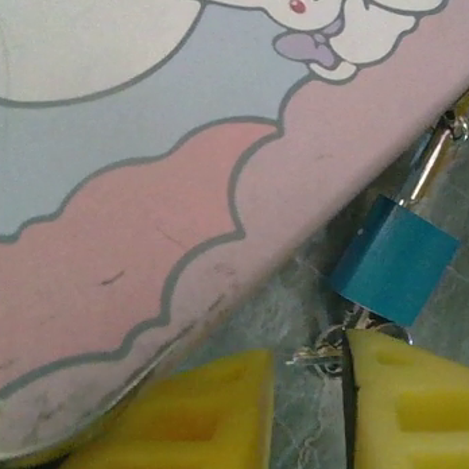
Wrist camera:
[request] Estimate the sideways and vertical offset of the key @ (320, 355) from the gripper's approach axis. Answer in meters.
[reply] 0.003 m right / 0.025 m down
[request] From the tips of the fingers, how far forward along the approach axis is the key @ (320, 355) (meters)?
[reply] 0.025 m
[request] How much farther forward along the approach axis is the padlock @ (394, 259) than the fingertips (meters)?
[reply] 0.029 m
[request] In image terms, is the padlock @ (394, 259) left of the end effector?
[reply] no
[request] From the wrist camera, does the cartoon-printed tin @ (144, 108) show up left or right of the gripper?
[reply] left
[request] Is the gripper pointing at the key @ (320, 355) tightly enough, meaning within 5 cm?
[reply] yes
